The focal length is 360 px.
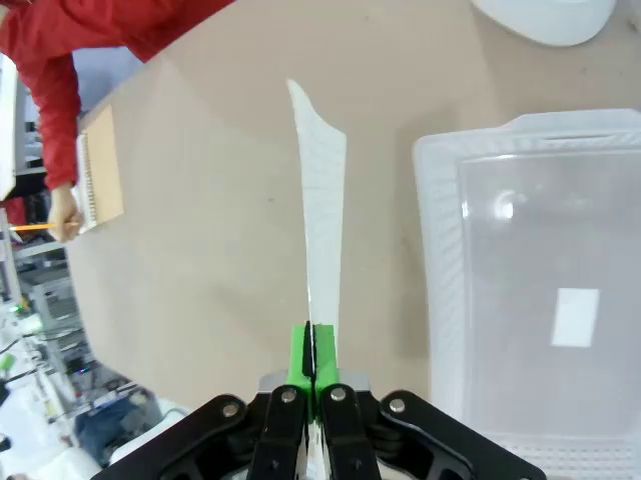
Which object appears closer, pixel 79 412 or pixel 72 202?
pixel 72 202

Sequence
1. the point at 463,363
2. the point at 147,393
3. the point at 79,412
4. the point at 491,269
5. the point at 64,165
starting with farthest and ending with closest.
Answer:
the point at 147,393
the point at 79,412
the point at 64,165
the point at 463,363
the point at 491,269

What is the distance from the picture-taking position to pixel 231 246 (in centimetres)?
43.6

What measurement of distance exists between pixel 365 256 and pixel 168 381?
486 millimetres

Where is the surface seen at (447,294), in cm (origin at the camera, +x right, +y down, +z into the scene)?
(9.0, 3.2, 24.7)

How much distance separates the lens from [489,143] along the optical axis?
197 millimetres

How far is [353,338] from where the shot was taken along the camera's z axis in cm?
36.6

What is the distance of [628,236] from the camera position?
0.206 m

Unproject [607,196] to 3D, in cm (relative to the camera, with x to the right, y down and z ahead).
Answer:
(21.6, -4.0, 21.1)

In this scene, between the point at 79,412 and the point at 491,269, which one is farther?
the point at 79,412

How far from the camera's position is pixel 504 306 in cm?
27.5

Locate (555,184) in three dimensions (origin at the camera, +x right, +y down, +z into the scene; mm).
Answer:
(178, -50, 233)

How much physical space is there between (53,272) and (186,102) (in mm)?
2692

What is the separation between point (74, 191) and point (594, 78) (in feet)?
3.041

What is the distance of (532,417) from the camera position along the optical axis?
27.2cm

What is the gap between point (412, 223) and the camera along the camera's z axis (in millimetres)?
308

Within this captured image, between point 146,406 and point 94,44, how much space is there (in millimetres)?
3156

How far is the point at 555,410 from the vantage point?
0.259m

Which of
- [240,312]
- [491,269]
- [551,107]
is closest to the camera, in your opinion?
[551,107]

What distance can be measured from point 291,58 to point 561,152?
0.269 metres

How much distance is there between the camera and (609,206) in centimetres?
21.1

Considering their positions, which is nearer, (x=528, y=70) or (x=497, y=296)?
(x=528, y=70)

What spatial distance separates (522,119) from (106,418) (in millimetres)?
3346
